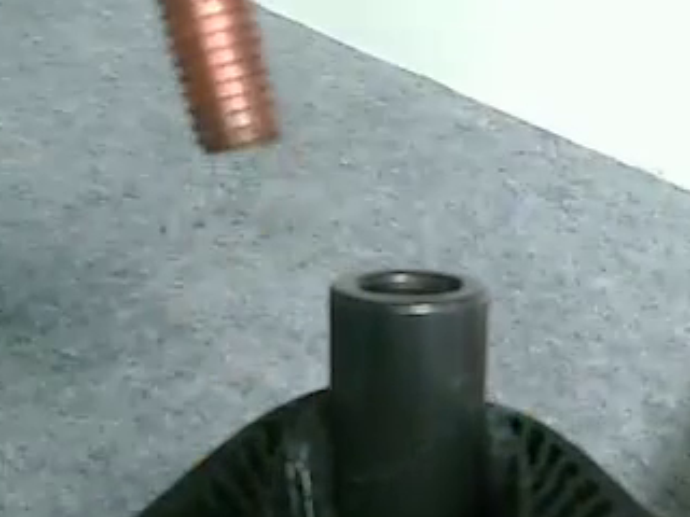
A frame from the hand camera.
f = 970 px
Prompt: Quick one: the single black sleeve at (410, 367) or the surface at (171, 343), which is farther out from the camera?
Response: The surface at (171, 343)

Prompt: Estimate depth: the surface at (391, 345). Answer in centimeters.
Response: Roughly 11.0 cm

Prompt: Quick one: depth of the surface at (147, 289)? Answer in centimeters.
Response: Roughly 36.8 cm

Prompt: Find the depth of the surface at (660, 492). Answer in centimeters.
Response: Roughly 30.8 cm

